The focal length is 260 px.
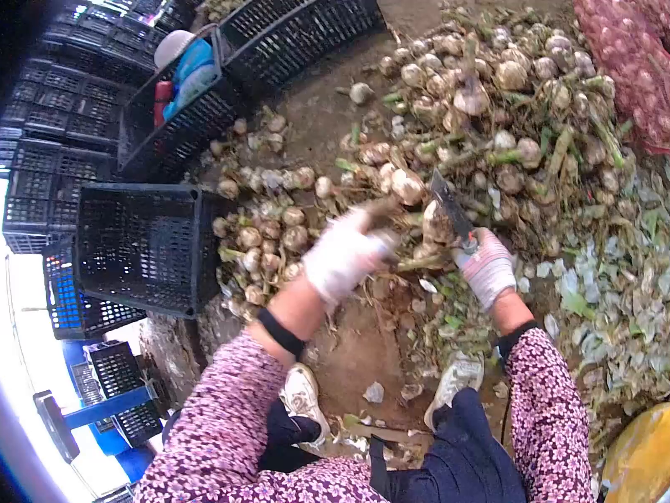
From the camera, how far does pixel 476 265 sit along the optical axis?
34.7cm

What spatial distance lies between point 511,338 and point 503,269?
10.7 centimetres

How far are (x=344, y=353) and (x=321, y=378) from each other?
112 millimetres

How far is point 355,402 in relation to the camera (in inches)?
23.31

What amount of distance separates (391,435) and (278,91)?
999mm

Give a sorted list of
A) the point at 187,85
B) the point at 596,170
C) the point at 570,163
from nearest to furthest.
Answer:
1. the point at 570,163
2. the point at 596,170
3. the point at 187,85

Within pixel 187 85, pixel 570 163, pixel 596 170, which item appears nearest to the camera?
pixel 570 163

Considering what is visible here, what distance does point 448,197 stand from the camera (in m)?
0.351

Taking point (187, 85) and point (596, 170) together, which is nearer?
point (596, 170)

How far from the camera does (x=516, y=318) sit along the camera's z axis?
293 mm

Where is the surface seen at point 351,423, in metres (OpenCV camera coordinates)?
(0.027, 0.463, 0.587)

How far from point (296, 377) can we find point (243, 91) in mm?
793

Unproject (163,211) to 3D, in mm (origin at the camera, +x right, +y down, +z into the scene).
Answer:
(-532, -117, 661)

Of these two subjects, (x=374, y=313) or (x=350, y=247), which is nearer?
(x=350, y=247)

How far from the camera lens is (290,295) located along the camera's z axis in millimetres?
295

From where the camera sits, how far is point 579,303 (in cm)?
36.7

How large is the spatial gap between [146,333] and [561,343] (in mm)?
1377

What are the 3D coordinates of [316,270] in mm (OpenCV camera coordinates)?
(-22, 22, 300)

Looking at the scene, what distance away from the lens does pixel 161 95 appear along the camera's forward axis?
0.544 m

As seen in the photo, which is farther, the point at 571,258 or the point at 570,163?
the point at 571,258

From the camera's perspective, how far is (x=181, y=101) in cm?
53.3

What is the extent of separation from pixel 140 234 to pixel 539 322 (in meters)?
1.144

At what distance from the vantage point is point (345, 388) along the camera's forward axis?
1.977 feet
